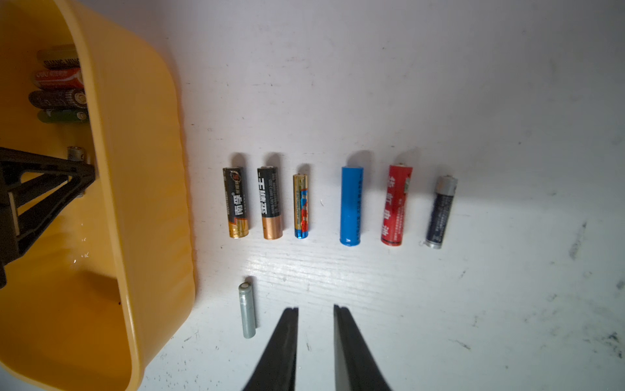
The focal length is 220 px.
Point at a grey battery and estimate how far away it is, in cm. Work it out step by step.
Position in the image: (448, 182)
Opposite edges: (431, 247), (448, 175)
Apparent size = √((448 − 431)² + (247 − 175)²) = 74 px
Real size ≈ 4.2 cm
Depth = focal length × real size ÷ apparent size = 220 × 4.2 ÷ 74 = 12.5 cm
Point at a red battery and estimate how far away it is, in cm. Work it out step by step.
Position in the image: (400, 173)
Opposite edges: (389, 245), (401, 165)
Apparent size = √((401 − 389)² + (245 − 165)²) = 81 px
Real size ≈ 4.7 cm
Depth = focal length × real size ÷ apparent size = 220 × 4.7 ÷ 81 = 12.8 cm
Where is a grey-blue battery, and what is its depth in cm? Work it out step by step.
Position in the image: (350, 173)
Opposite edges: (350, 246), (352, 167)
Apparent size = √((352 − 350)² + (246 − 167)²) = 79 px
Real size ≈ 4.8 cm
Depth = focal length × real size ÷ apparent size = 220 × 4.8 ÷ 79 = 13.4 cm
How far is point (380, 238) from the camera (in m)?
0.151
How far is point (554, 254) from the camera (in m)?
0.130
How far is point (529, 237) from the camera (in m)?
0.131
